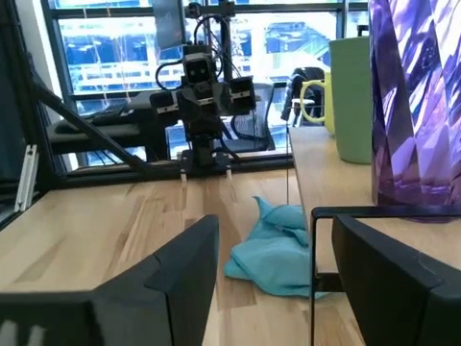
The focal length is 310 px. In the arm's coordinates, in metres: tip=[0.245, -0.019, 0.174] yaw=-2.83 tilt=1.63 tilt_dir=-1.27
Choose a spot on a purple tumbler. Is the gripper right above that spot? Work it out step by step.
Purple tumbler: at (437, 96)
Going straight down, the gripper lands: below the picture
Gap right in the picture: about 0.096 m
Gap up in the picture: about 0.079 m
Picture right, in the arm's axes = (cos(yaw), sin(yaw)) = (cos(-2.83), sin(-2.83)) = (-0.952, -0.307)
Picture up, in the arm's axes = (-sin(yaw), cos(yaw)) = (0.307, -0.952)
Move = gap right * picture right + gap up * picture up = 0.096 * (-0.952, -0.307) + 0.079 * (0.307, -0.952) = (-0.067, -0.105) m
New position = tip + move = (0.245, -0.019) + (-0.067, -0.105) = (0.178, -0.124) m
Distance to move = sqrt((-0.067)^2 + (-0.105)^2) = 0.125 m
Lined up (within 0.02 m)? 0.125 >= 0.02, so no
